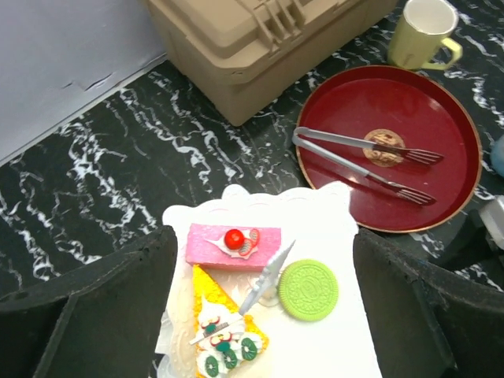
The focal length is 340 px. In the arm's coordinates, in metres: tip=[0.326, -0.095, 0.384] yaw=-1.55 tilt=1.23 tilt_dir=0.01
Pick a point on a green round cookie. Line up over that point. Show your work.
Green round cookie: pixel (308, 283)
Going straight down, the gripper lands at: (260, 262)
Error right in the image ~ 0.035 m
Error up in the image ~ -0.011 m
Image right, in the arm's axes = (cos(yaw), sin(yaw)) = (cos(-1.55), sin(-1.55)) = (0.021, -1.000)
Image up, in the arm's axes = (-sin(yaw), cos(yaw)) = (1.000, 0.021)
Move = error right * image right + error up * image up = 0.035 * (0.021, -1.000) + (-0.011) * (1.000, 0.021) = (-0.010, -0.035) m
Goal = tip + move = (0.326, -0.095) + (-0.010, -0.035) = (0.316, -0.130) m
Distance to move = sqrt((-0.010)**2 + (-0.035)**2) = 0.036 m
Lined up before moving (within 0.02 m)? 0.036 >= 0.02, so no
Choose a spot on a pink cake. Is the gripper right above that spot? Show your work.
Pink cake: pixel (206, 255)
Going straight down, the gripper lands at: (260, 262)
Error right in the image ~ -0.036 m
Error up in the image ~ 0.005 m
Image right, in the arm's axes = (cos(yaw), sin(yaw)) = (cos(-1.55), sin(-1.55)) = (0.021, -1.000)
Image up, in the arm's axes = (-sin(yaw), cos(yaw)) = (1.000, 0.021)
Move = error right * image right + error up * image up = -0.036 * (0.021, -1.000) + 0.005 * (1.000, 0.021) = (0.004, 0.036) m
Goal = tip + move = (0.326, -0.095) + (0.004, 0.036) = (0.330, -0.059) m
Distance to move = sqrt(0.004**2 + 0.036**2) = 0.036 m
Lined up (within 0.02 m)? 0.036 >= 0.02, so no
